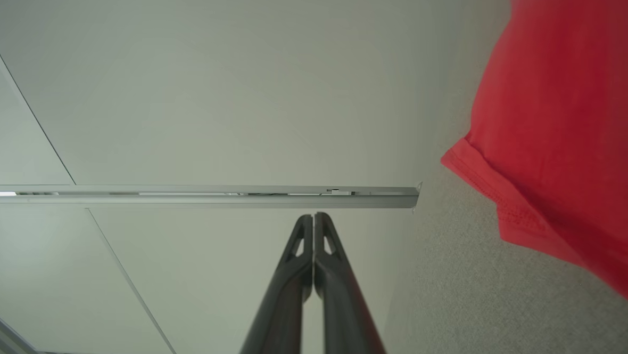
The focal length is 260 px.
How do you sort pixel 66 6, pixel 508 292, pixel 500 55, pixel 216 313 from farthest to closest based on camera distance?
pixel 216 313, pixel 66 6, pixel 508 292, pixel 500 55

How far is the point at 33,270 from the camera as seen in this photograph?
950 mm

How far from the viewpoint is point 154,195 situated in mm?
773

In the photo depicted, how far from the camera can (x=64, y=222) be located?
0.828 metres

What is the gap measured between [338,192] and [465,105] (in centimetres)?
49.8

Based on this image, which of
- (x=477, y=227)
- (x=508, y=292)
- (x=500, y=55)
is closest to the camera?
(x=500, y=55)

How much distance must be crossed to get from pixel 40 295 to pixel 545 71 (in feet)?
5.499

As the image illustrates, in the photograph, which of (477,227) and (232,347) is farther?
(232,347)

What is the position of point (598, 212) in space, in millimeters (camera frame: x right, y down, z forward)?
(111, 14, 97)

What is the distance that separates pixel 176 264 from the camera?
0.908 m

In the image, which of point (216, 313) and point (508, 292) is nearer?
point (508, 292)

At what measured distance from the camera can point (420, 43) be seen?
22.48 inches

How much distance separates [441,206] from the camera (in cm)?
33.6

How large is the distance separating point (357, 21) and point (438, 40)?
6.91 inches

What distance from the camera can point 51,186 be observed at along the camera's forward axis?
75.8cm

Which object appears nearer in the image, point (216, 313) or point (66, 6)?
point (66, 6)

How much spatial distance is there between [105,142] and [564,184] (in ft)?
2.918

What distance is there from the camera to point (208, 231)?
32.72 inches

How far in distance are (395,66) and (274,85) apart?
0.899 feet

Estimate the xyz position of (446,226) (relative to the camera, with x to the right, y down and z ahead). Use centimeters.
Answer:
(16.4, 6.1, 31.9)

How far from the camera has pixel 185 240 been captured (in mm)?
852

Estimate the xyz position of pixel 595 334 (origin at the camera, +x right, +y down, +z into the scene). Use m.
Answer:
(0.162, 0.089, 0.135)

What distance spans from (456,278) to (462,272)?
0.048 ft
